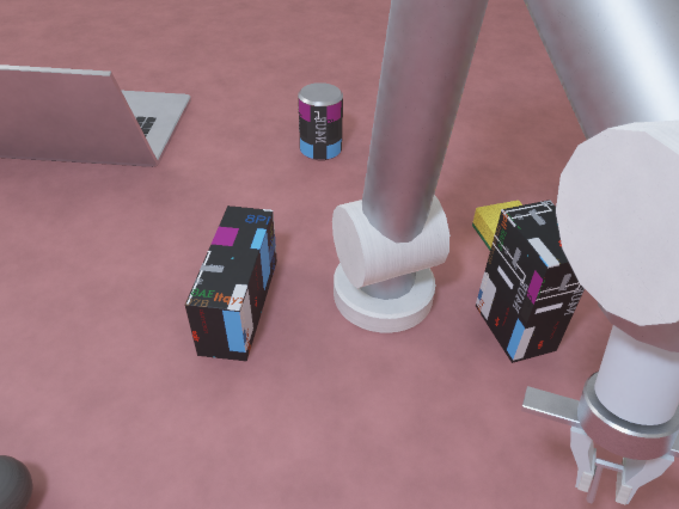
**Camera distance of point 659,425?**
14.2 inches.

**which is nearer, the hex key near 598,473 or the can near 320,121**
The hex key.

**how far away is the box near 528,282 from the camera in this shot**
24.6 inches.

**Can you tell if point 636,188 is more than 30 inches away from the camera? True or false?**
False.

**Q: distance between the box near 528,282 and the can near 320,121?**
18.5 inches.

